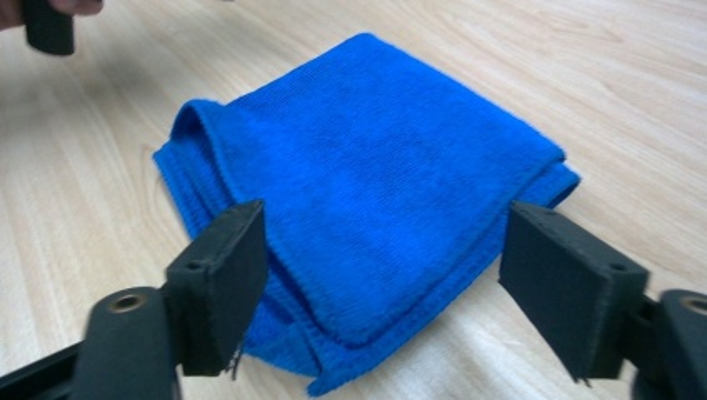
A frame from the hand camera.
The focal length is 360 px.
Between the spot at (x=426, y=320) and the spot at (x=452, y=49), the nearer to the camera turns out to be the spot at (x=426, y=320).
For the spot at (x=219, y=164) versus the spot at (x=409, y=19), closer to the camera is the spot at (x=219, y=164).
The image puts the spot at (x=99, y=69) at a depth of 27.2 centimetres.
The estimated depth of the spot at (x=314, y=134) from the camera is 18.4 centimetres.
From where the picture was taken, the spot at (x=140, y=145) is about 21.7 centimetres away.
